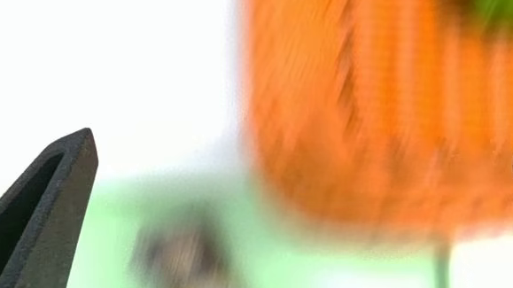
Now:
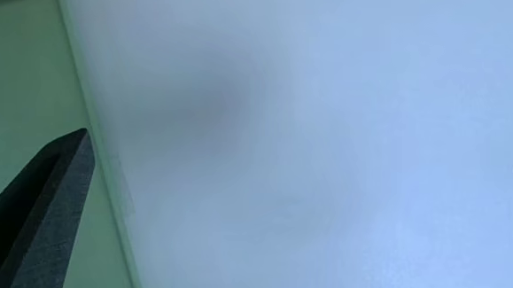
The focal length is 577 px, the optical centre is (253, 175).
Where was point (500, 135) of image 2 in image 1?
out of view
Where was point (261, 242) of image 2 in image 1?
out of view
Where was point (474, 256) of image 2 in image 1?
out of view
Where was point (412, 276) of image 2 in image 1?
out of view
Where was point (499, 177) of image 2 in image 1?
out of view
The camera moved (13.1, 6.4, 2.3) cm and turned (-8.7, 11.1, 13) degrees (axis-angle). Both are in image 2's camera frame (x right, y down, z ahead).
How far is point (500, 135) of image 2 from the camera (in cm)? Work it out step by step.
In image 1: out of view, so can't triangulate
Depth by eye ≈ 29.1 cm
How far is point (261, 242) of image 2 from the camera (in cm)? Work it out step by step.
In image 1: out of view, so can't triangulate
Depth by eye ≈ 29.0 cm
